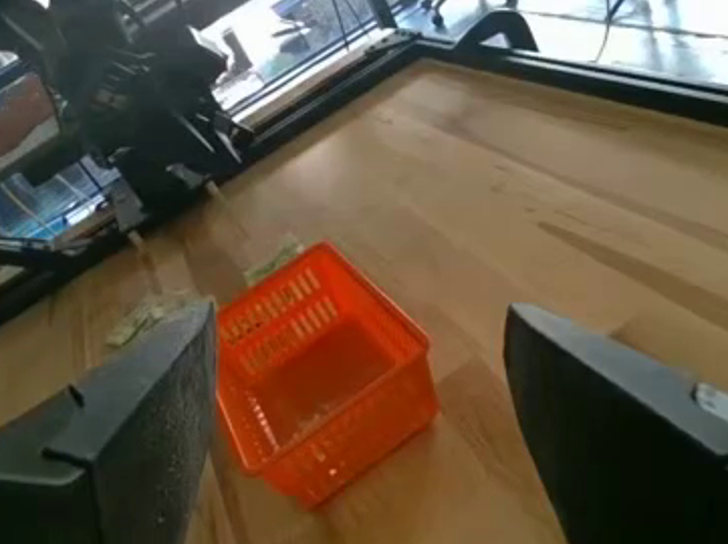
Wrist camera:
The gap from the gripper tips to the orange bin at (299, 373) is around 344 mm.
